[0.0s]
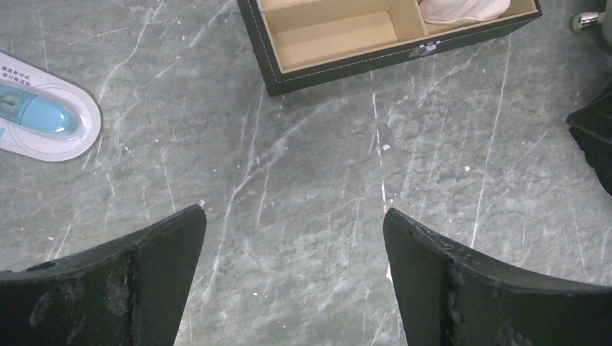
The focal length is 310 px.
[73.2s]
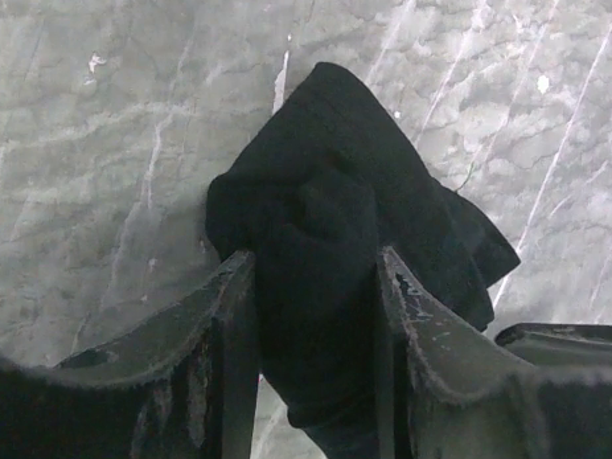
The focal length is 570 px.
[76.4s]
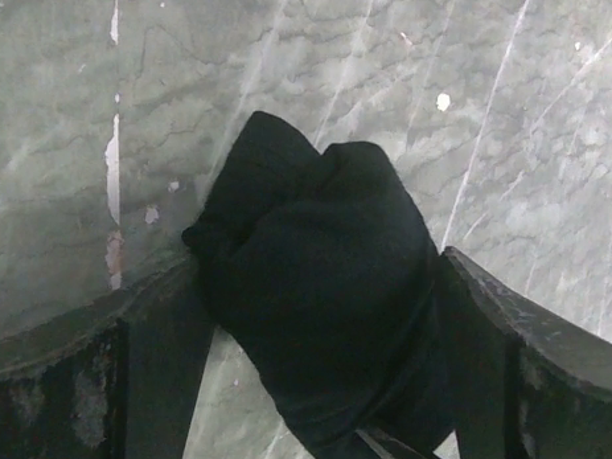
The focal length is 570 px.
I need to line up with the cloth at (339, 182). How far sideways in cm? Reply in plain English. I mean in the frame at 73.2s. 0.5 centimeters right, more or less.
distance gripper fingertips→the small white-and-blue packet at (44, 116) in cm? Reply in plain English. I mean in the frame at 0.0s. It's 23.8 centimeters.
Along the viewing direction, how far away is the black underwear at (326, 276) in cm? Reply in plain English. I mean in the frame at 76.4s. Maybe 14.4 centimeters.
